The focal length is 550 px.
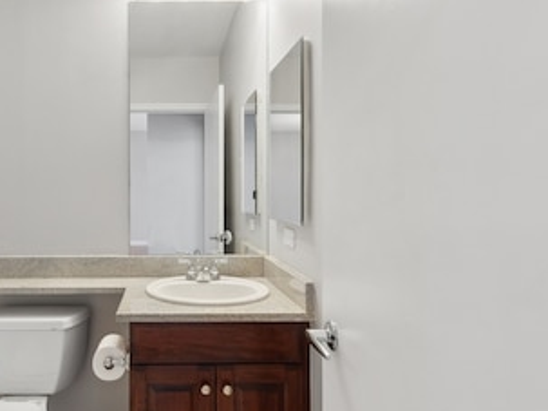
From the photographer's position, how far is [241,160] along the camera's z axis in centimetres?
254

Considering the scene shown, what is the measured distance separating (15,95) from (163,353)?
4.69ft

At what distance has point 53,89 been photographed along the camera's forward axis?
2.44m

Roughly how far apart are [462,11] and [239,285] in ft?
6.07

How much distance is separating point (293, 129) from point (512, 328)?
1.44 m

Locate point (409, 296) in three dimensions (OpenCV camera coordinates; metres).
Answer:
(0.17, 0.12, 0.79)

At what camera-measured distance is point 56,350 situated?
2220 millimetres

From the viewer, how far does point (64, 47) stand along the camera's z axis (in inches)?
96.0

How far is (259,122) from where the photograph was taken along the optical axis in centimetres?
249

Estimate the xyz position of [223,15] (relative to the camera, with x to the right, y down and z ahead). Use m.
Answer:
(-0.26, -0.92, 2.61)

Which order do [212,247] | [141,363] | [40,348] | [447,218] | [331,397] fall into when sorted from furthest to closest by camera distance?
[212,247] > [40,348] > [141,363] > [331,397] > [447,218]

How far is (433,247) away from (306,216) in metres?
1.21

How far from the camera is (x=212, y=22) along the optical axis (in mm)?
2599

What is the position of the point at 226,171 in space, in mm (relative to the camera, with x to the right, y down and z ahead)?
(-237, -165, 2598)

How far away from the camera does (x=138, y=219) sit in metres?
2.55

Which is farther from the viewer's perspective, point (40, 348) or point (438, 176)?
point (40, 348)

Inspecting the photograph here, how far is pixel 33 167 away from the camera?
2.43m

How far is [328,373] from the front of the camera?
3.78 feet

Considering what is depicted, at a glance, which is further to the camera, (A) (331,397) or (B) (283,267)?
(B) (283,267)

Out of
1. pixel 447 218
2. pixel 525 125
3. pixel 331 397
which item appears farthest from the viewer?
pixel 331 397

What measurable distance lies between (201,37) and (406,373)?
2143 mm

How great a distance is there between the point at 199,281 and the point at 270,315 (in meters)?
0.56

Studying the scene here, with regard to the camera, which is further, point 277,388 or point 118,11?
point 118,11
